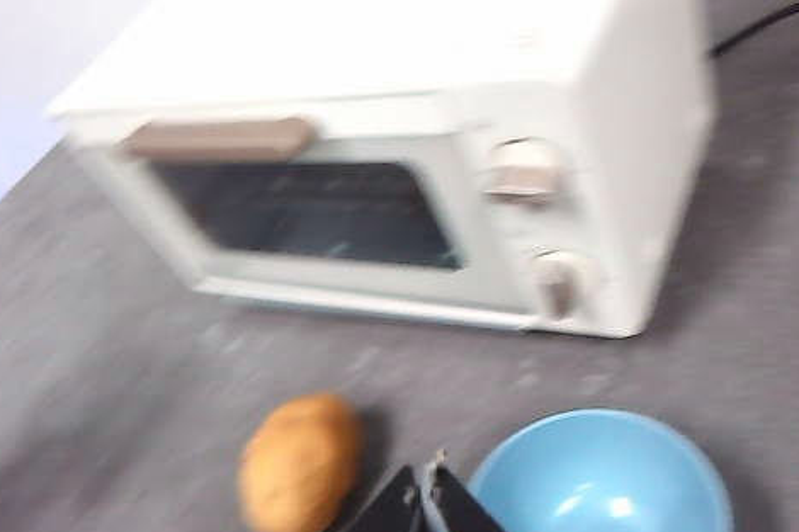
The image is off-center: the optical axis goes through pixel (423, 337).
Report the 3D vector pointing from the gripper's fingertips to the potato. Axes: x right, y down, z forward. Units: millimetres.
(-72, 49, 307)
Tell me the x, y and z of the beige handle as seen from the camera, in millimetres, with x right, y down, z forward.
(-81, -102, 398)
